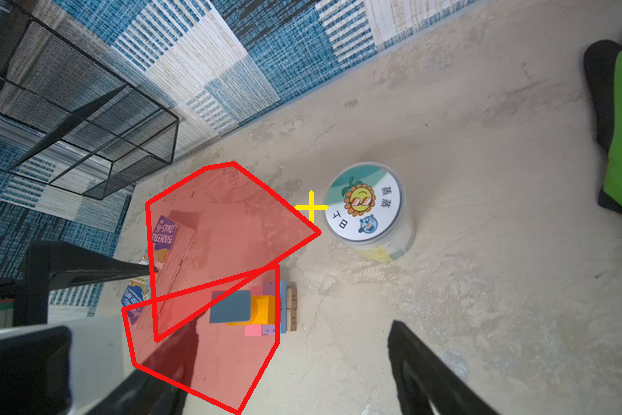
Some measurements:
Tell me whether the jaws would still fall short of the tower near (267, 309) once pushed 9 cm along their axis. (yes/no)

yes

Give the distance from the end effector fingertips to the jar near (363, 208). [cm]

roughly 15.7 cm

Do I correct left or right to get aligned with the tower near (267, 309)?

left

